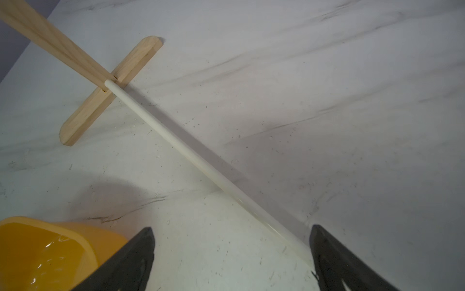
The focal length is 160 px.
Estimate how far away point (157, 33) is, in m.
0.309
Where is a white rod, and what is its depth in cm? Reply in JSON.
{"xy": [134, 105], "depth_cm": 24.2}
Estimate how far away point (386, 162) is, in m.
0.189
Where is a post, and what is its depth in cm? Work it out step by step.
Location: (44, 28)
Endpoints: (48, 52), (63, 33)
Size in the image = sqrt((63 - 48)**2 + (52 - 33)**2) = 24 px
Actual size ~ 2.7 cm
Distance = focal length * actual size / size in the image = 160 * 2.7 / 24 = 18.0 cm
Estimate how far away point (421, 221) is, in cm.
16.9
